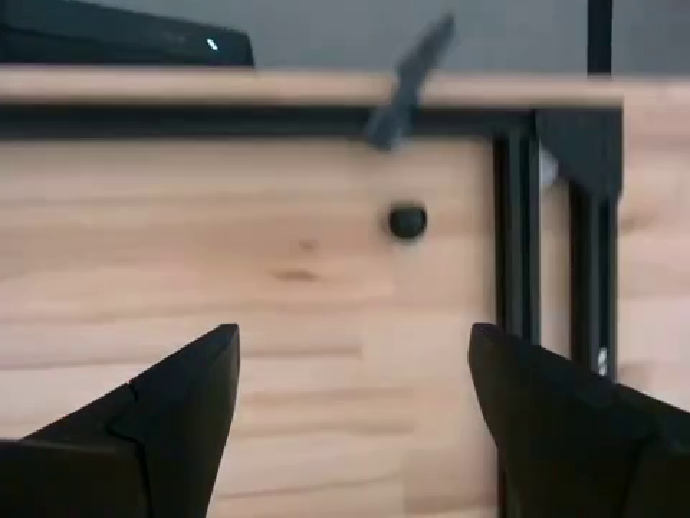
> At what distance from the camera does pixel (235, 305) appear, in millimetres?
roughly 290 mm
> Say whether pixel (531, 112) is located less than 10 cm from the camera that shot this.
no
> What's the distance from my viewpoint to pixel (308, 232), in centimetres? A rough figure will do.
roughly 30 cm
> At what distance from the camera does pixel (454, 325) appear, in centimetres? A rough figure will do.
roughly 32 cm
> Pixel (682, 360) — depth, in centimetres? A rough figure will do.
roughly 33 cm
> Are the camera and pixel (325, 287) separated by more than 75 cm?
no
